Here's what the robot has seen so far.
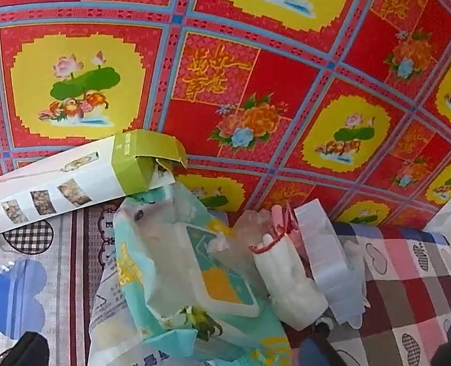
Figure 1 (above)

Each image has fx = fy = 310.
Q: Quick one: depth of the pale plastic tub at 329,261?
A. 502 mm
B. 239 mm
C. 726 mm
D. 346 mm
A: B
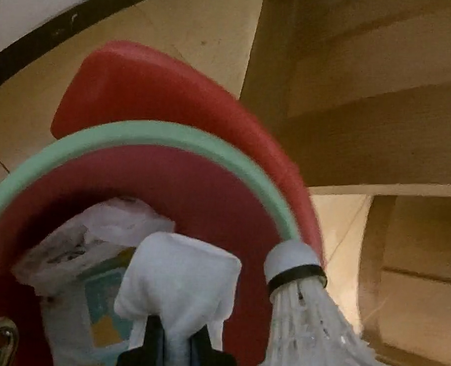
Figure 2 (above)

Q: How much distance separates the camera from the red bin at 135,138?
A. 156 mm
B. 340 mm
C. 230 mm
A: A
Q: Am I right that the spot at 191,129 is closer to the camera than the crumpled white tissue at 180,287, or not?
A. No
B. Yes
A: A
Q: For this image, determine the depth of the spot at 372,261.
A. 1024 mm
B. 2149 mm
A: A
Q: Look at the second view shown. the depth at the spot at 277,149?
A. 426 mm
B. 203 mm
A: B
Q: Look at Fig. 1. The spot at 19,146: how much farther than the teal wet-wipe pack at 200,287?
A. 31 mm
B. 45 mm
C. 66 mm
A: B
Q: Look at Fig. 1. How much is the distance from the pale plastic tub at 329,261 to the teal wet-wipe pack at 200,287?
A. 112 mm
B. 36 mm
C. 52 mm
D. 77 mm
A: A
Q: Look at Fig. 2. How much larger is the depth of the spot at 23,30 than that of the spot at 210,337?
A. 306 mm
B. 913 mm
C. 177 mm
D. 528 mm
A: A
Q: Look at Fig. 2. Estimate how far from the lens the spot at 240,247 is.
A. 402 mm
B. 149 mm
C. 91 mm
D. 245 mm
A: D
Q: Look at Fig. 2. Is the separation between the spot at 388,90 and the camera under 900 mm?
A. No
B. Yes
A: B
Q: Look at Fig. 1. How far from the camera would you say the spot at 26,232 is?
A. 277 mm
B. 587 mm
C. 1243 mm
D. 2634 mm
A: A
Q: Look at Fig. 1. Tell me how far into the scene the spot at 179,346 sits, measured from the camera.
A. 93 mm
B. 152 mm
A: B
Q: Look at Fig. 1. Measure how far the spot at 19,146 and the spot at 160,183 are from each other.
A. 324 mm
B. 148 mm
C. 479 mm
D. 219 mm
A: B
